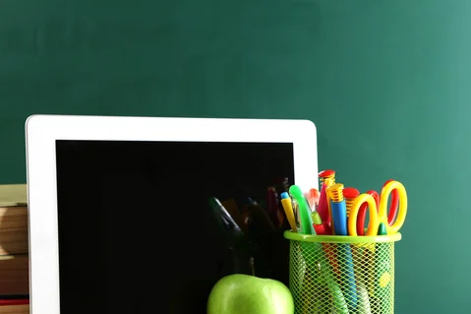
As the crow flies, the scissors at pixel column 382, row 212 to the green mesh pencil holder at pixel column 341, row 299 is 7.7 centimeters.
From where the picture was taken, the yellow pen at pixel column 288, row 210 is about 93.3 centimeters away.
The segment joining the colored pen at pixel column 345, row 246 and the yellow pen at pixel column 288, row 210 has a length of 6.1 centimeters.
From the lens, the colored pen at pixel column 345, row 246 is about 90.0 centimeters away.
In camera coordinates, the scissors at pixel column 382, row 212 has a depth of 92.0 centimeters.
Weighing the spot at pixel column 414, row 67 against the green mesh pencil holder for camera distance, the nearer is the green mesh pencil holder.
